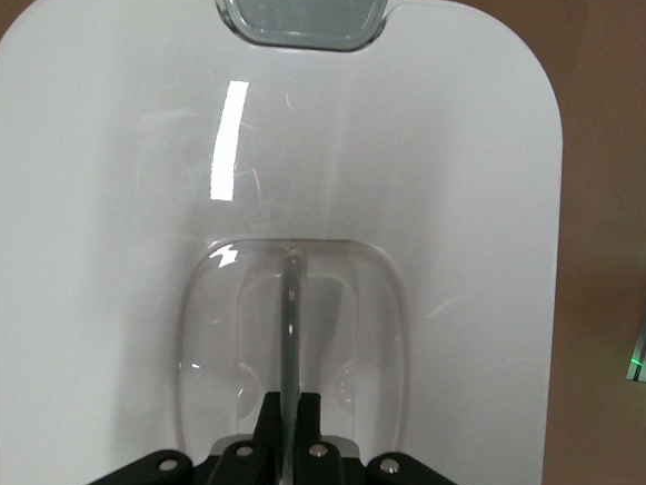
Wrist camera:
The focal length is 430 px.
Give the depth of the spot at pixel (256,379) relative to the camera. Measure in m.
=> 0.194 m
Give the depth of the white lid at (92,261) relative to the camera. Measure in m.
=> 0.180 m
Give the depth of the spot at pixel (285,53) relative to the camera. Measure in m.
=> 0.184 m
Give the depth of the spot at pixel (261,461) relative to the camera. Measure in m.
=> 0.112 m
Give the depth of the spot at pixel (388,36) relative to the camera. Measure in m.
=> 0.185 m
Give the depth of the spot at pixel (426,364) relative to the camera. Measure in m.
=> 0.206 m
